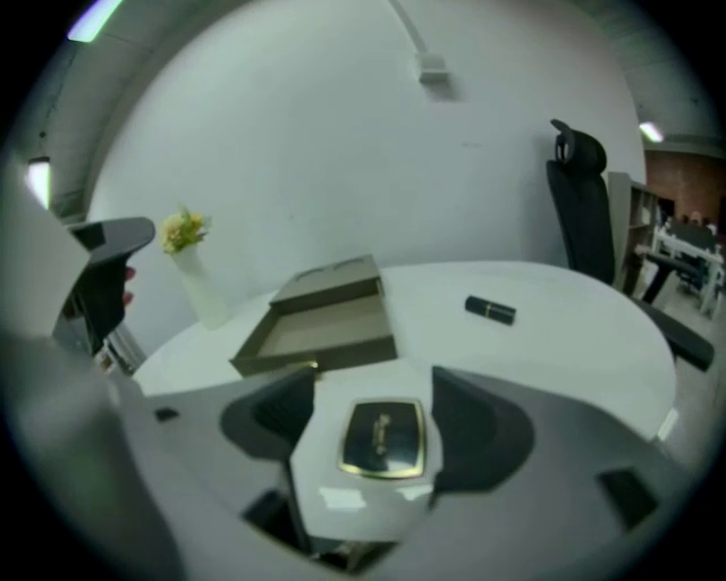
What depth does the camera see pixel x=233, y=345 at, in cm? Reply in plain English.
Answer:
That's 29.5 cm.
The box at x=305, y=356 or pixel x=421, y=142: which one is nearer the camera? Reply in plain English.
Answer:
The closer one is the box at x=305, y=356.
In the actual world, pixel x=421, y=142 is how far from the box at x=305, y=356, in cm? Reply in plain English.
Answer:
My estimate is 57.8 cm.
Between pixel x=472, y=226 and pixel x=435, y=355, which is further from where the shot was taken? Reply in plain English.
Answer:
That's pixel x=472, y=226.
